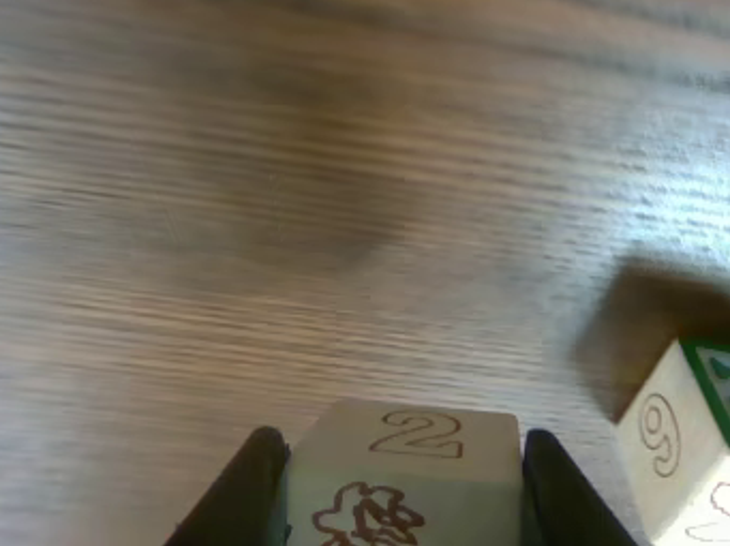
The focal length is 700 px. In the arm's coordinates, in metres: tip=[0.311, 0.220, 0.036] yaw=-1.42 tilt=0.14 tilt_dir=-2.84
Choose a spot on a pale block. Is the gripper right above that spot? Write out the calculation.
Pale block: pixel (407, 474)
Spot straight below the gripper: (397, 468)
Error right in the picture ~ 0.001 m
Error up in the picture ~ 0.013 m
Picture right, in the arm's axes = (cos(yaw), sin(yaw)) = (cos(-1.42), sin(-1.42)) = (0.150, -0.989)
Picture up, in the arm's axes = (-sin(yaw), cos(yaw)) = (0.989, 0.150)
Move = error right * picture right + error up * picture up = 0.001 * (0.150, -0.989) + 0.013 * (0.989, 0.150) = (0.013, 0.001) m
Goal = tip + move = (0.311, 0.220) + (0.013, 0.001) = (0.324, 0.221) m
Distance to move = sqrt(0.013**2 + 0.001**2) = 0.013 m
Lined up (within 0.02 m)? 0.013 < 0.02, so yes
